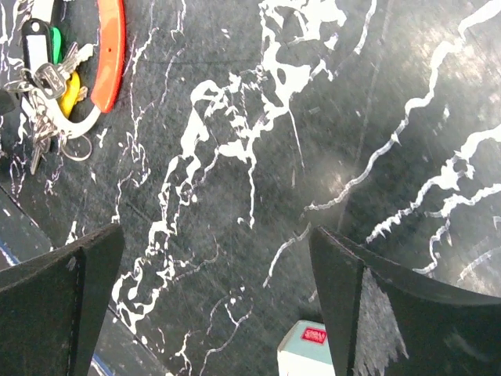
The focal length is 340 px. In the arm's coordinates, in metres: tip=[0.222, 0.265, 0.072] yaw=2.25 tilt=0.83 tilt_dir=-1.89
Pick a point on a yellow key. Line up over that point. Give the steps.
Yellow key: pixel (69, 98)
Spot straight below the gripper: (268, 204)
Gap right in the image ≈ -0.161 m
Gap up in the image ≈ 0.065 m
Image right, in the arm's axes = (cos(yaw), sin(yaw)) = (cos(2.25), sin(2.25)) = (-0.628, 0.778)
Image up, in the arm's axes = (-sin(yaw), cos(yaw)) = (-0.778, -0.628)
Move = gap right · image right + gap up · image up = -0.161 · (-0.628, 0.778) + 0.065 · (-0.778, -0.628) = (0.051, -0.166) m
Goal = tip + move = (0.222, 0.265) + (0.051, -0.166) = (0.273, 0.099) m
Distance to move = √(0.051² + (-0.166)²) = 0.174 m
Lined up already (within 0.02 m)? 0.174 ≥ 0.02, so no
